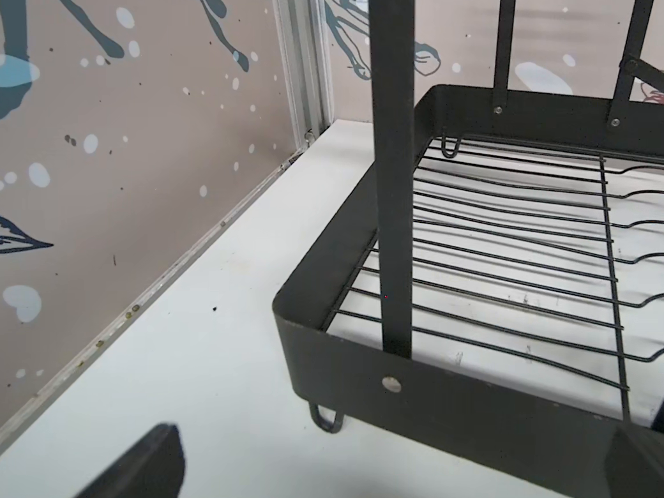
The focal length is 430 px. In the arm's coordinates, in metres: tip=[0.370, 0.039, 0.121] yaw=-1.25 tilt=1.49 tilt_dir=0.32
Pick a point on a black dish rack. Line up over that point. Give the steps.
Black dish rack: pixel (645, 256)
Where the gripper would land: below the picture
Offset right in the picture ≈ 0.172 m
Offset up in the picture ≈ 0.172 m
Picture right, in the arm's axes = (cos(yaw), sin(yaw)) = (cos(-1.25), sin(-1.25)) = (0.315, -0.949)
Picture up, in the arm's axes = (-sin(yaw), cos(yaw)) = (0.949, 0.315)
Move = offset right · picture right + offset up · picture up = 0.172 · (0.315, -0.949) + 0.172 · (0.949, 0.315) = (0.217, -0.109) m
New position = tip + move = (0.370, 0.039) + (0.217, -0.109) = (0.587, -0.070) m
Length of the move = √(0.217² + (-0.109)²) = 0.243 m
Lined up already (within 0.02 m)? 0.243 ≥ 0.02, so no
